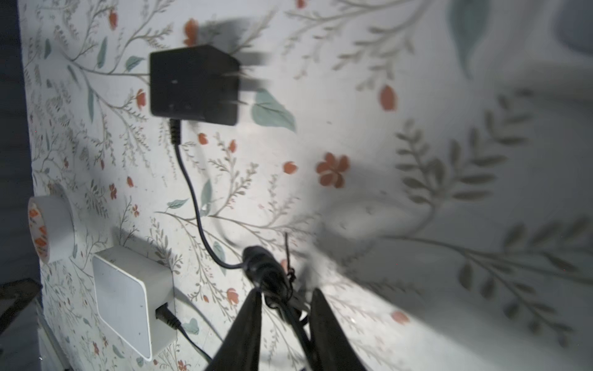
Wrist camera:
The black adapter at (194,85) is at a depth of 0.107 meters.
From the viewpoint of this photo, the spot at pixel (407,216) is 0.088 meters away.
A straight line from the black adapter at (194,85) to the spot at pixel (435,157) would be 0.115 meters long.
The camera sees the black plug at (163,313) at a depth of 0.174 meters.
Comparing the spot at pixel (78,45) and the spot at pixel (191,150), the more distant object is the spot at pixel (78,45).
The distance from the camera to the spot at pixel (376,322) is 0.099 meters.
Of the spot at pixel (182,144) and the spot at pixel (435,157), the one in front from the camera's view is the spot at pixel (435,157).
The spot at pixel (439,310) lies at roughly 0.086 meters from the camera.
